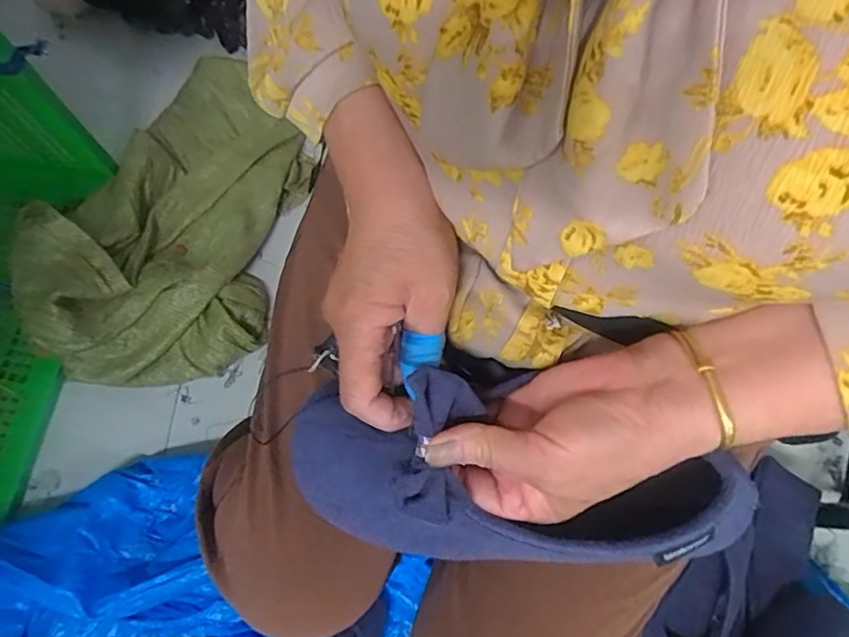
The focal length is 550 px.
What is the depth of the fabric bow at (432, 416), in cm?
27.7
